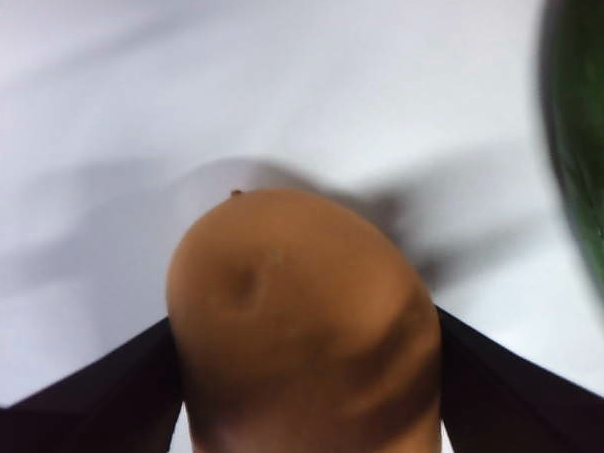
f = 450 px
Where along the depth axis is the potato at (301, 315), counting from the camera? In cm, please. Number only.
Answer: 9.7
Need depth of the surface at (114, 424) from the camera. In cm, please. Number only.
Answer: 8.5
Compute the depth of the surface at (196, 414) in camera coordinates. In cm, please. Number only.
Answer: 10.4
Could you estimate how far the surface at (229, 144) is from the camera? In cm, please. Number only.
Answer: 14.5
